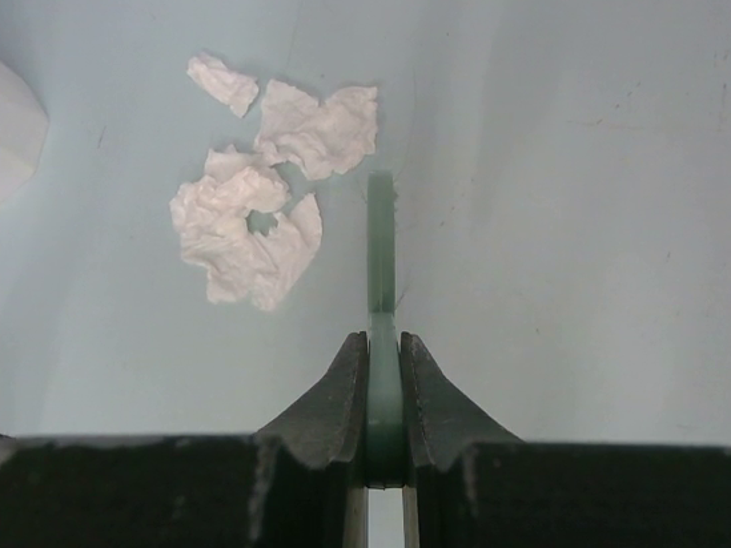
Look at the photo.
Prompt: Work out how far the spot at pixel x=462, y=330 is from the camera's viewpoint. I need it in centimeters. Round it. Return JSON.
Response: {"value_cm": 42}

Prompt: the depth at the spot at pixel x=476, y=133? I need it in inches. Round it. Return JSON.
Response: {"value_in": 18}

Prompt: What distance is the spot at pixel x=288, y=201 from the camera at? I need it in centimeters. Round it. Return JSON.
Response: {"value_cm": 49}

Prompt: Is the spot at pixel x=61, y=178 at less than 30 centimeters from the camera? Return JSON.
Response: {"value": false}

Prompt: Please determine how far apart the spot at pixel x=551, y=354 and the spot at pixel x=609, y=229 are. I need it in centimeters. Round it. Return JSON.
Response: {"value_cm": 11}

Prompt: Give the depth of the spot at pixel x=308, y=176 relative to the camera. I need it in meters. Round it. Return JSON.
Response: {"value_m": 0.49}

